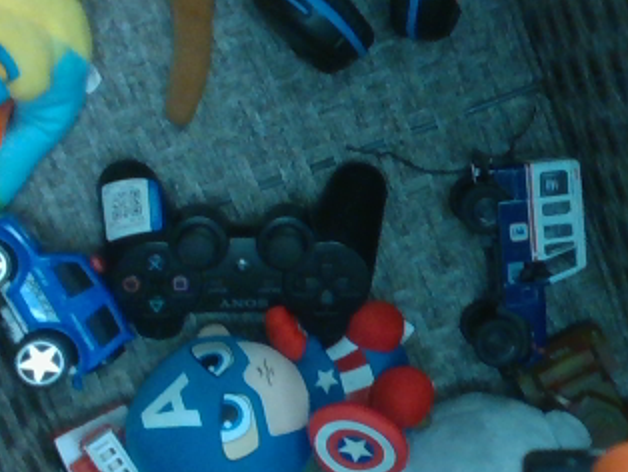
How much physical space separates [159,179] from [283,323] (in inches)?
2.69

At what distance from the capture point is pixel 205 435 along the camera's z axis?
41.0 cm

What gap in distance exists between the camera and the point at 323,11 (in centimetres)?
39.2

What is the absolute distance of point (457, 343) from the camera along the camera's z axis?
465 millimetres

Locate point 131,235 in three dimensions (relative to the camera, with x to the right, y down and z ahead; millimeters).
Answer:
(-62, 0, 421)

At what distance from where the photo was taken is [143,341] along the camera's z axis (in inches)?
17.91

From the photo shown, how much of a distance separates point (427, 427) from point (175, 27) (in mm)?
168

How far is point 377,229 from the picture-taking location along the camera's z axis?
0.430 m

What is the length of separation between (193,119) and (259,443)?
11.6 centimetres

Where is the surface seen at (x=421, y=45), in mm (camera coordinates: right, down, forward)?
(38, -69, 435)

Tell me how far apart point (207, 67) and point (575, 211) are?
14.2 centimetres

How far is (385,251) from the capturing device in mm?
454

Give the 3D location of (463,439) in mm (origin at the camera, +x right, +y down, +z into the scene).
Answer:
(53, 72, 426)

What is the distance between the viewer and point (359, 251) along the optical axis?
0.419 metres

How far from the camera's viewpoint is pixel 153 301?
42.6cm

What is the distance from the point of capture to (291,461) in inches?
16.74

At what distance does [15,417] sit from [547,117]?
8.45 inches

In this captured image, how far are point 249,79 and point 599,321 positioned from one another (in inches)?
6.49
